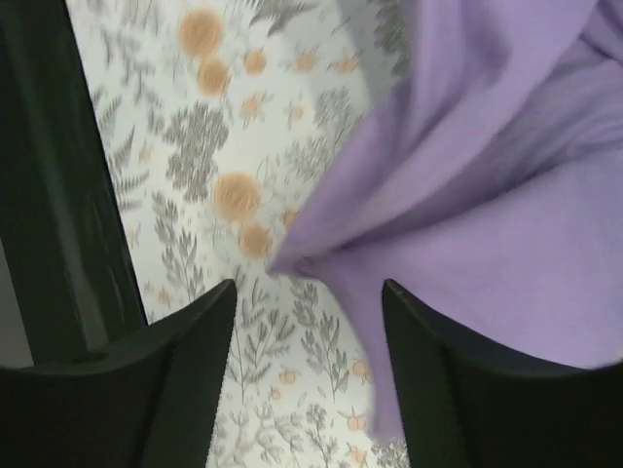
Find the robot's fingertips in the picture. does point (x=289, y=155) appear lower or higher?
Higher.

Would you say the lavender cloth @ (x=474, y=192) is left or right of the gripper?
Right.

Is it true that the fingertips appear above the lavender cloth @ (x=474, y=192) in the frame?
No.

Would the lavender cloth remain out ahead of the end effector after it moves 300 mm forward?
No.

